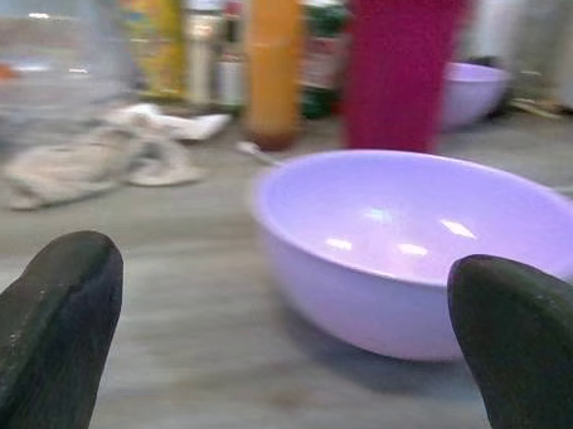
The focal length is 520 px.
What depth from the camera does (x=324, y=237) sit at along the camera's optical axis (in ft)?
0.85

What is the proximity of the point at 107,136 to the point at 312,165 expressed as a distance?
0.22m

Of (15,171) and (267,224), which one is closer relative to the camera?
(267,224)

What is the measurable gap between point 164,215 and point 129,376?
0.515 ft

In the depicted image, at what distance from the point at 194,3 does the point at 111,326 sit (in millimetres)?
550

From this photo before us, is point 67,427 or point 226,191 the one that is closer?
point 67,427

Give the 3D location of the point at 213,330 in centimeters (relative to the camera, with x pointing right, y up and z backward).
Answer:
(-3.4, -5.4, -23.5)

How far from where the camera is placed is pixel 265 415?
191 mm

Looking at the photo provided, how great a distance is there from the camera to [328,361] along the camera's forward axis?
219 millimetres

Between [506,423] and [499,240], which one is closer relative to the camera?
[506,423]

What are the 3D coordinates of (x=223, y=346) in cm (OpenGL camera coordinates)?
(-2.8, -5.9, -22.5)

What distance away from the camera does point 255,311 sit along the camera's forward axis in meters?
0.25

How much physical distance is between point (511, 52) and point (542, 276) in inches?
27.47

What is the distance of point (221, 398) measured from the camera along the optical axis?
0.647 feet

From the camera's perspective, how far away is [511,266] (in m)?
0.09

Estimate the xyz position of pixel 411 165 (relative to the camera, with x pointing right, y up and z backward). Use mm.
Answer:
(68, 27, -285)

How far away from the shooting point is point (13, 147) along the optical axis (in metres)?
0.43

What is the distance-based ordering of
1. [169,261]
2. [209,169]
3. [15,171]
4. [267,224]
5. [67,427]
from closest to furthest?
[67,427] → [267,224] → [169,261] → [15,171] → [209,169]

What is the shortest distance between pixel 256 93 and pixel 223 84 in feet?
0.43

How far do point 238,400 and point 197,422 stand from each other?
0.061ft

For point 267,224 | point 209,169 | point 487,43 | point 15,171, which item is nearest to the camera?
point 267,224

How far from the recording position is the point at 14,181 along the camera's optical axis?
1.147ft

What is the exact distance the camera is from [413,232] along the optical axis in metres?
0.28
